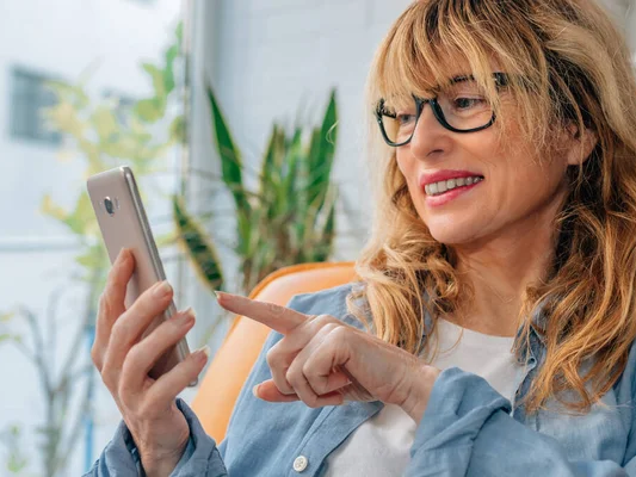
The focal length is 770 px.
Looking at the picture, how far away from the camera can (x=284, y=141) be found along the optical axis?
2490 millimetres

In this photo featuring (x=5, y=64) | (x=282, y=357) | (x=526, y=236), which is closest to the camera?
(x=282, y=357)

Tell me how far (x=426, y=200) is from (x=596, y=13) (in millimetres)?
442

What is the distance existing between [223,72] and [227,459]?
6.98ft

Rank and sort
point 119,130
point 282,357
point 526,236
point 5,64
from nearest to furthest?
point 282,357 → point 526,236 → point 5,64 → point 119,130

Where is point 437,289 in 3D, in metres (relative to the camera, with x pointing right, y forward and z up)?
(0.20, 1.32, -0.09)

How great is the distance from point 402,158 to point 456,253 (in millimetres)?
215

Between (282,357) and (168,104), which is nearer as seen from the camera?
(282,357)

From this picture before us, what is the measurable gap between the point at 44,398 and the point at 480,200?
1909mm

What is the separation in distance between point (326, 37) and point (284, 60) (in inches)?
7.9

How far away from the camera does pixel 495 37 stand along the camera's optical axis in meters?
1.20

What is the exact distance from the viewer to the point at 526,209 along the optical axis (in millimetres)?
1242

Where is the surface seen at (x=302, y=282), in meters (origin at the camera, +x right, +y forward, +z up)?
(-0.03, 1.51, -0.08)

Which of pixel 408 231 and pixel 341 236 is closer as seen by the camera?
pixel 408 231

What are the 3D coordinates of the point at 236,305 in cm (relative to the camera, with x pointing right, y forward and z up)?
(-9, 87, -8)

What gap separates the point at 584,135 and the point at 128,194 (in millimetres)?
779

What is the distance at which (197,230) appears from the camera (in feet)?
8.03

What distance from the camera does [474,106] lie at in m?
1.20

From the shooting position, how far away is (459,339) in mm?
1235

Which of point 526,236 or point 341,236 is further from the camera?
point 341,236

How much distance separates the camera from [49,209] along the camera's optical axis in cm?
253

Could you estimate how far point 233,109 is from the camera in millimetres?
3032

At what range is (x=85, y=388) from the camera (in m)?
2.71
